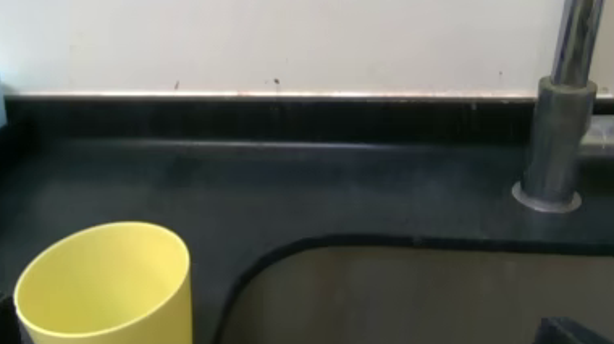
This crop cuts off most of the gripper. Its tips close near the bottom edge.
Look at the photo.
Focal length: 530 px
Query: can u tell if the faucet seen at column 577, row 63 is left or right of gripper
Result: Right
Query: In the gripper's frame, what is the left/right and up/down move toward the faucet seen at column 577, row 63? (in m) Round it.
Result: 0.20 metres to the right; 0.04 metres down
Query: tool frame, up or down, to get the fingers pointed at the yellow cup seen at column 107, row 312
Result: Down
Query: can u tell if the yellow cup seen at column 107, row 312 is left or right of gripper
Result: Left
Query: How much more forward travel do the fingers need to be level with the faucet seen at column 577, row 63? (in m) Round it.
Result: 0.27 metres
